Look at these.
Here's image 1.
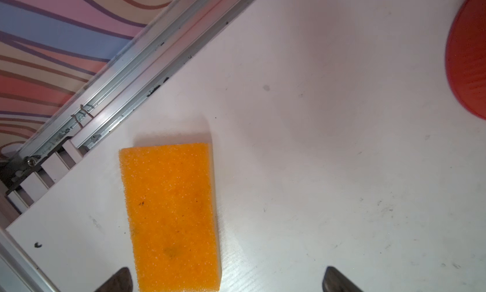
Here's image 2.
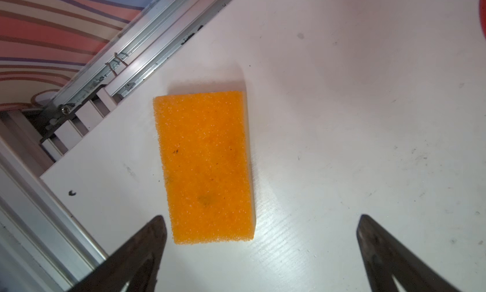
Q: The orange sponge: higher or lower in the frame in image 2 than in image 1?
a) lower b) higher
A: b) higher
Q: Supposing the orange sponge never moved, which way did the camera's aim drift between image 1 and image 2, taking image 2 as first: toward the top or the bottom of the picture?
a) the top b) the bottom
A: a) the top
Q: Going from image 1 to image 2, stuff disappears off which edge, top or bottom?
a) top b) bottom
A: a) top
